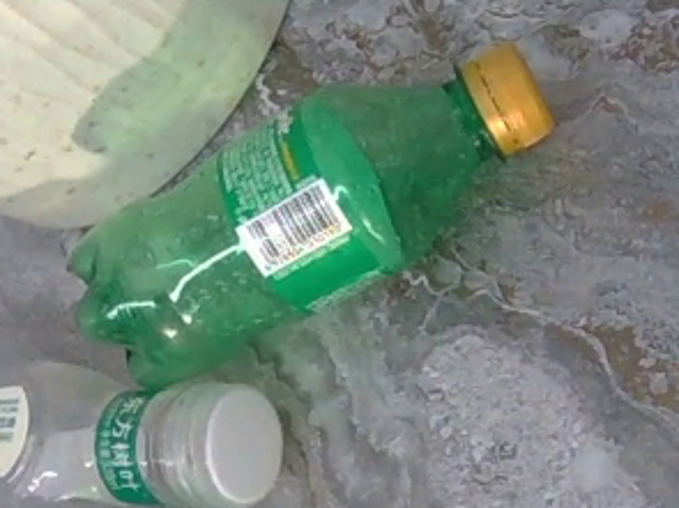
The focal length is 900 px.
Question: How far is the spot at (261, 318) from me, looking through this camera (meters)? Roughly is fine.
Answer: 0.28 metres

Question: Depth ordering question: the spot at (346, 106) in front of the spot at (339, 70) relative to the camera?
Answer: Yes

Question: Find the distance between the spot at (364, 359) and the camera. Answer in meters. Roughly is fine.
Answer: 0.30 metres

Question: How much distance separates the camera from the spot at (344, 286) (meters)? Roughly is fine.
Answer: 0.28 metres

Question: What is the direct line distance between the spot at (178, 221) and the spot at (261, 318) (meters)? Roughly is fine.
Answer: 0.04 metres

